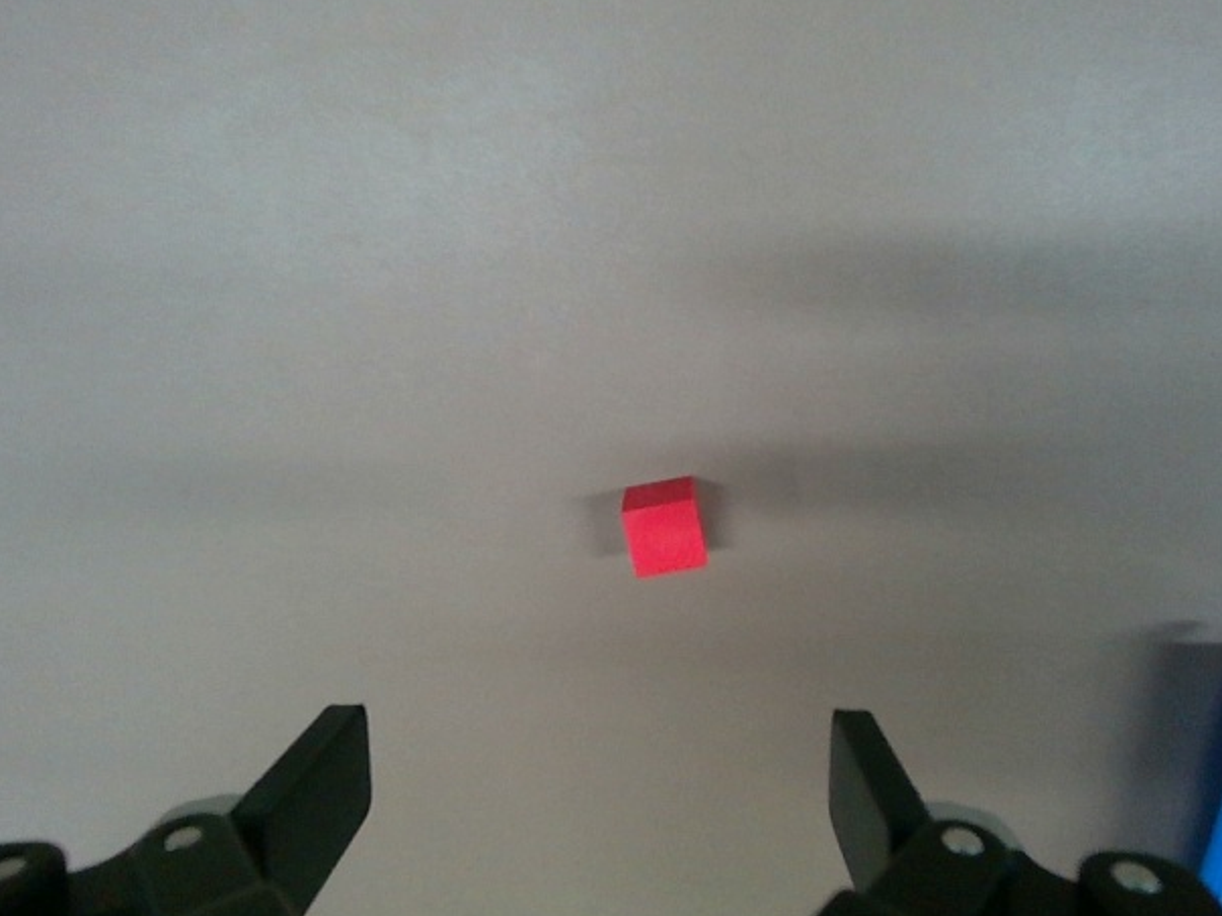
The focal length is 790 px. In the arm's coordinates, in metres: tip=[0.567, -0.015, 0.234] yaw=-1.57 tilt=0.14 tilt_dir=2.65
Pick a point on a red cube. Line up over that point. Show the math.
Red cube: pixel (661, 527)
Spot straight below the gripper: (657, 508)
Error right in the image ≈ 0.002 m
Error up in the image ≈ -0.009 m
Image right, in the arm's axes = (cos(yaw), sin(yaw)) = (cos(-1.57), sin(-1.57)) = (0.001, -1.000)
Image up, in the arm's axes = (-sin(yaw), cos(yaw)) = (1.000, 0.001)
Move = error right * image right + error up * image up = 0.002 * (0.001, -1.000) + (-0.009) * (1.000, 0.001) = (-0.009, -0.002) m
Target = tip + move = (0.567, -0.015) + (-0.009, -0.002) = (0.558, -0.017) m
Distance to move = sqrt((-0.009)^2 + (-0.002)^2) = 0.009 m
Lined up before the move (within 0.02 m)? 0.009 < 0.02, so yes
